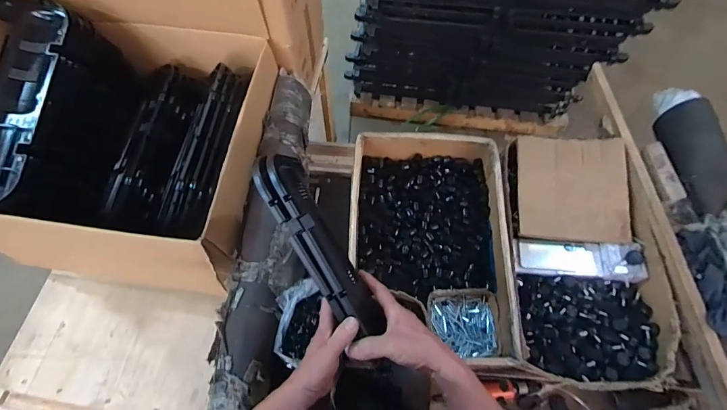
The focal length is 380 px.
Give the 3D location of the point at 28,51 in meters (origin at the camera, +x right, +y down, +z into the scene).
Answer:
(-0.741, -0.340, 0.839)

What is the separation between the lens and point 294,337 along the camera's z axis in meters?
0.778

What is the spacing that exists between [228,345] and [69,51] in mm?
733

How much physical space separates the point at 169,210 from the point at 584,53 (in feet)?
5.836

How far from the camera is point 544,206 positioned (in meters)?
0.915

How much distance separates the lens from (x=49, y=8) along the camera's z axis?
2.722 feet

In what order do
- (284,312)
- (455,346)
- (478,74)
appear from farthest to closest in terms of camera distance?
1. (478,74)
2. (455,346)
3. (284,312)

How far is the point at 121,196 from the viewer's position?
2.873ft

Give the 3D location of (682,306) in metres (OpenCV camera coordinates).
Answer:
(0.655, 0.209, 0.781)

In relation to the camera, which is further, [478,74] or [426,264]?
[478,74]

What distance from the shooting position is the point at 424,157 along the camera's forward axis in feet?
3.304

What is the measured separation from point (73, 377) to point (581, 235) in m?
1.226

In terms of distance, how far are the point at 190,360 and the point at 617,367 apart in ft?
3.073

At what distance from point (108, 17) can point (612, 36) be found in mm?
1762

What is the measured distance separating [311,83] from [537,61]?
119.3 cm

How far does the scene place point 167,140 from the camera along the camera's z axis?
37.86 inches

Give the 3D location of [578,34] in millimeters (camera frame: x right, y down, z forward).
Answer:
(947, -748, 1672)

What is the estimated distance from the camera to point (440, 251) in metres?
0.939

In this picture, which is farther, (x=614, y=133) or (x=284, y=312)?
(x=614, y=133)

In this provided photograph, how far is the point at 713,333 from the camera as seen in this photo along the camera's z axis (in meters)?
0.722

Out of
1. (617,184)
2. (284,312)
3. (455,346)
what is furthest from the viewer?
(617,184)

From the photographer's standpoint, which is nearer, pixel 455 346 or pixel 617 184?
pixel 455 346

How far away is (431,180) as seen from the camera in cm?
99.4
